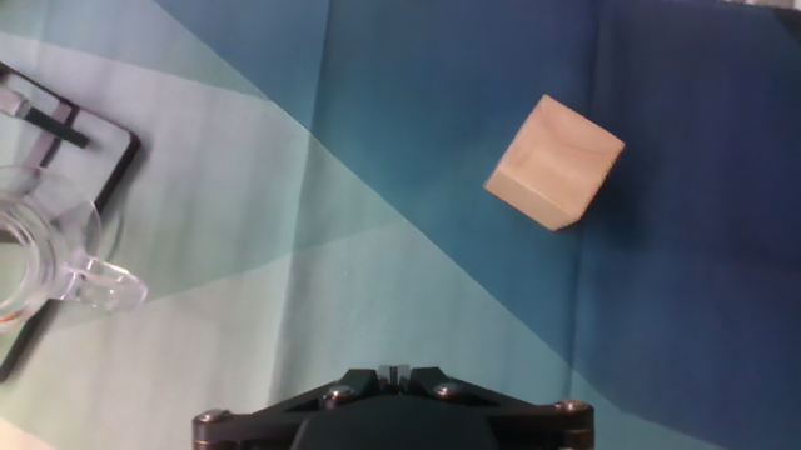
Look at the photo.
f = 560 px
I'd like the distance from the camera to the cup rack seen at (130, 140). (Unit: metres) I'd estimate 0.408 metres.
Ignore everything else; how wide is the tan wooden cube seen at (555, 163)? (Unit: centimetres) Around 6.2 centimetres across.
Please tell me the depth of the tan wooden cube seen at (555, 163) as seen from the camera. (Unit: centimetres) About 35.9 centimetres from the camera.
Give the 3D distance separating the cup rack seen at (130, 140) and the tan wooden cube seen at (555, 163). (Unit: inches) It's about 11.7 inches.
